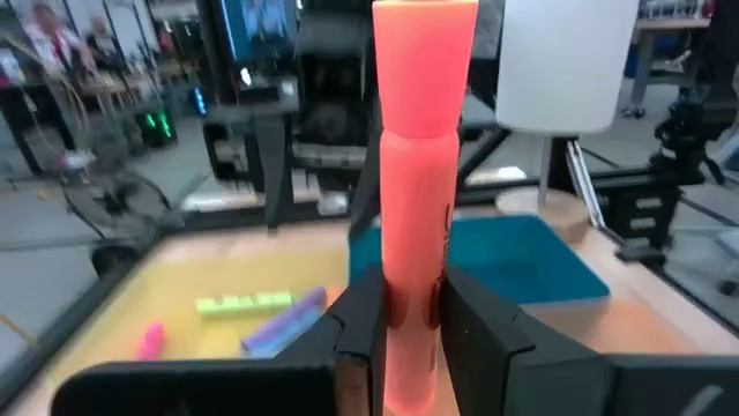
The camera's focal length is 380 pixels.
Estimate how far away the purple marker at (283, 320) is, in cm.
44.8
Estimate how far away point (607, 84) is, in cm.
46.2
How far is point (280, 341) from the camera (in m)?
0.393
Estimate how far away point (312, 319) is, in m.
0.424
